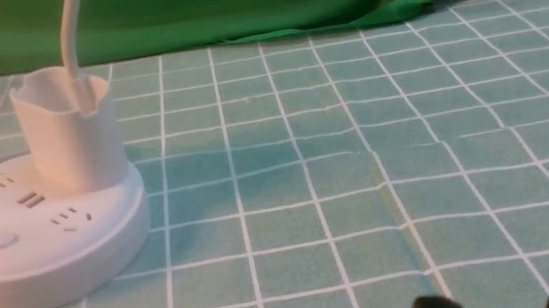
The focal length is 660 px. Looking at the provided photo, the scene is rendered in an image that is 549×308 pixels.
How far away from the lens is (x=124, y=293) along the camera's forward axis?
36.0cm

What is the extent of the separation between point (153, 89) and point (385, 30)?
0.22m

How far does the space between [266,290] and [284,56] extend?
29.4 centimetres

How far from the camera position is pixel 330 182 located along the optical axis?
0.43m

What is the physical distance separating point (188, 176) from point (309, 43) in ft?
0.73

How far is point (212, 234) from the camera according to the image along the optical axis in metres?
0.40

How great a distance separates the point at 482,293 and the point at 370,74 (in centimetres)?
25.4

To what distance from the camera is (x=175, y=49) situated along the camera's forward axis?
63.2 centimetres

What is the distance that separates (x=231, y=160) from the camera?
46.3cm

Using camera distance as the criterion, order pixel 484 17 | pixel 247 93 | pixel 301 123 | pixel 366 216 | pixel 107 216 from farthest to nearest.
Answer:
1. pixel 484 17
2. pixel 247 93
3. pixel 301 123
4. pixel 366 216
5. pixel 107 216

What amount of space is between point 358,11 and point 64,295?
40.8 centimetres

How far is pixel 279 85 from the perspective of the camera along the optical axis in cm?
55.0

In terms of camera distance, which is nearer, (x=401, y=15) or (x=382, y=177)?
(x=382, y=177)

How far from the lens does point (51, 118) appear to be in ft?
1.20

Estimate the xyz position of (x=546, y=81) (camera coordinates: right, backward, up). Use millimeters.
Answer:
(205, -511, 54)

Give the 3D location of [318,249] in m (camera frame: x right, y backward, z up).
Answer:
(0.025, -0.377, -0.055)

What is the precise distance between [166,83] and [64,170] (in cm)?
20.4

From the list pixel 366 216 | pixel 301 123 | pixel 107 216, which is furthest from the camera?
pixel 301 123

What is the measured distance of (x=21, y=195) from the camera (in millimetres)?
393

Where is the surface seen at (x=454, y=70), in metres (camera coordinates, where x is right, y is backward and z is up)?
(0.145, -0.541, 0.068)

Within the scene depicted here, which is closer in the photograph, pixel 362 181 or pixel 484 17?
pixel 362 181

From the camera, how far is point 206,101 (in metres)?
0.54
